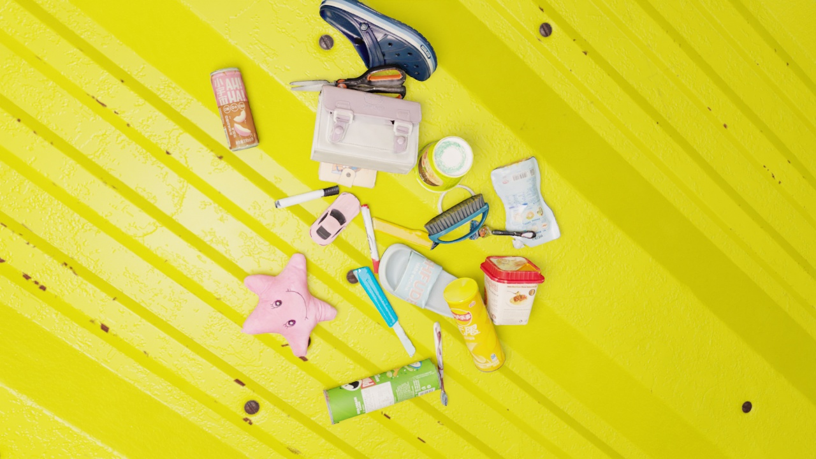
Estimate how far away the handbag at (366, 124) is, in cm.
113.0
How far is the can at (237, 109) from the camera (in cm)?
109.7
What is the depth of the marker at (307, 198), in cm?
116.0
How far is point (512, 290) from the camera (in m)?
1.177
